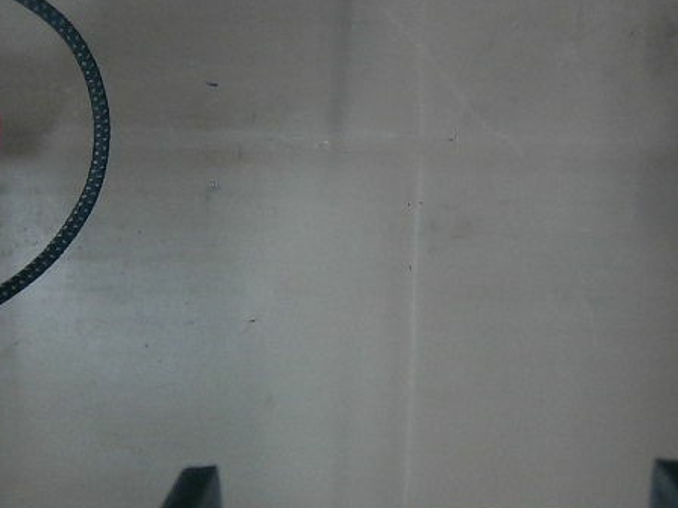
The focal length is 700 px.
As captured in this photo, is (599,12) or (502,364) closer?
(599,12)

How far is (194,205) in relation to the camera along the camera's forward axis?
417 mm

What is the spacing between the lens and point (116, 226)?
0.42 meters

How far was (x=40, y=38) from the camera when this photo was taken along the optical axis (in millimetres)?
403

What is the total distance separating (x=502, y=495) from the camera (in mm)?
443

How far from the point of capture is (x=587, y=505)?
0.44 meters

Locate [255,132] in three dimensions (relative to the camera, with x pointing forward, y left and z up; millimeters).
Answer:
(407, 48, 70)

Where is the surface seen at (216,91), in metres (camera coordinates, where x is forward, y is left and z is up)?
(0.403, 0.070, 0.093)

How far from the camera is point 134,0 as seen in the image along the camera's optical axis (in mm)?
396

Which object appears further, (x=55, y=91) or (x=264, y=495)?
(x=264, y=495)

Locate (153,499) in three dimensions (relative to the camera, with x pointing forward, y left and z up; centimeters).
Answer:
(45.5, 11.6, -15.4)

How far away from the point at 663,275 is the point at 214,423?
0.941 ft

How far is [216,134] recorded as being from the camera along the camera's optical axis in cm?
40.8

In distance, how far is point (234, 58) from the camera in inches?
15.71

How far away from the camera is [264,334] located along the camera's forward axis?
43.1 cm

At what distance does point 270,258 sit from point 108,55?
148 millimetres

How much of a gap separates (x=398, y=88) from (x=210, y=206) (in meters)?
0.13

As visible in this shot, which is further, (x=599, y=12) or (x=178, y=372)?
(x=178, y=372)

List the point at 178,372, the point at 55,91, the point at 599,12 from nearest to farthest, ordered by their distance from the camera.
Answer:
the point at 599,12 < the point at 55,91 < the point at 178,372

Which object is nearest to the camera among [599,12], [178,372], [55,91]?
[599,12]

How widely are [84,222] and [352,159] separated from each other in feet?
0.53

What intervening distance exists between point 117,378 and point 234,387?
0.234 ft

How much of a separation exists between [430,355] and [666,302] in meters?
0.14
